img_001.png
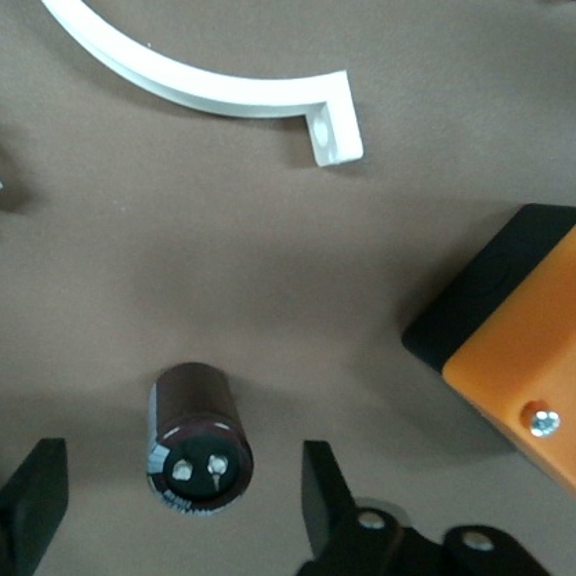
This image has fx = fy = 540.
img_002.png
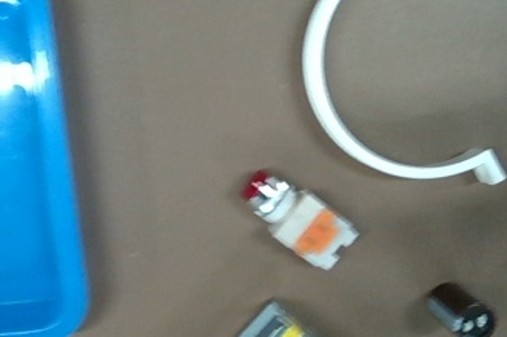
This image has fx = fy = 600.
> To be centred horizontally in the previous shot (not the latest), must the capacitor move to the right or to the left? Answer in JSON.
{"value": "right"}
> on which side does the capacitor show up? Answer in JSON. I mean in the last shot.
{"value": "right"}
